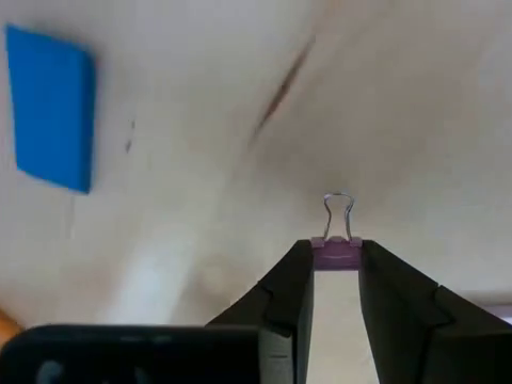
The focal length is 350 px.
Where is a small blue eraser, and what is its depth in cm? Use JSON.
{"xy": [51, 73], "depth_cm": 10.0}
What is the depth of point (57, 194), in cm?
12.3
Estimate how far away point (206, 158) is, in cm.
11.4
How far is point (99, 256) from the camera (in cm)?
13.3
